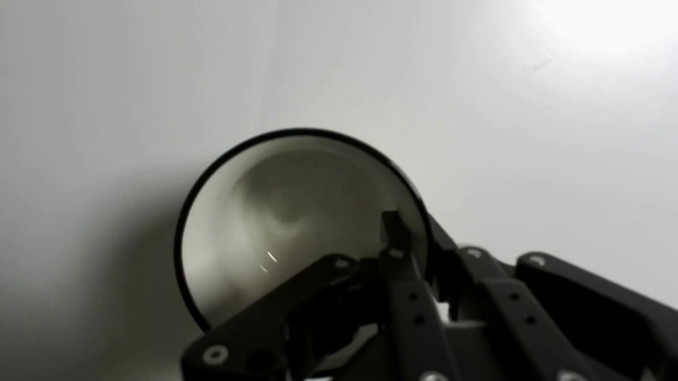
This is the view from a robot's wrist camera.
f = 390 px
closer to camera (point <244, 343> vs point <522, 31>)	point <244, 343>
distance camera to point <641, 23>	21.1 centimeters
lens-to-mug seen at <296, 195> distance	20.9 centimeters
est. distance the mug seen at <296, 195> to point <129, 229>	10.6 centimeters
depth to point <217, 66>	21.1 centimeters
point <80, 210> depth estimate	22.8 centimeters
